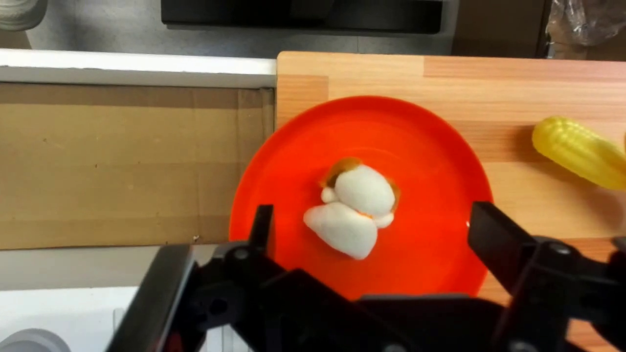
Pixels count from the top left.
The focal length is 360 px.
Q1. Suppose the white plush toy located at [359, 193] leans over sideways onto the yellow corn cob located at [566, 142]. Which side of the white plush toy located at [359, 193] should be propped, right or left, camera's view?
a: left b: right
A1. b

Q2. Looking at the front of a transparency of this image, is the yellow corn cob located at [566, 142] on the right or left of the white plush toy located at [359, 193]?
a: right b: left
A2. a

